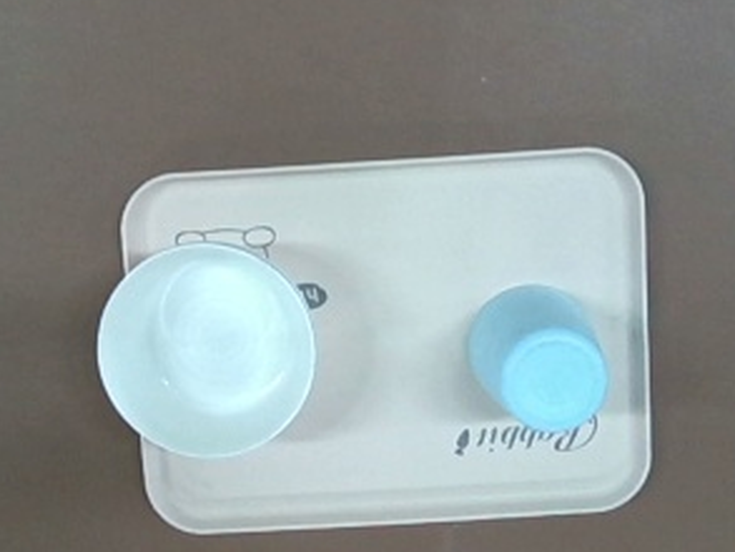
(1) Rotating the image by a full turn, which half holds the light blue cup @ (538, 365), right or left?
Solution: right
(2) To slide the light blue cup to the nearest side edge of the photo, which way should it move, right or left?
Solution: right
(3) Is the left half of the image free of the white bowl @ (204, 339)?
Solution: no
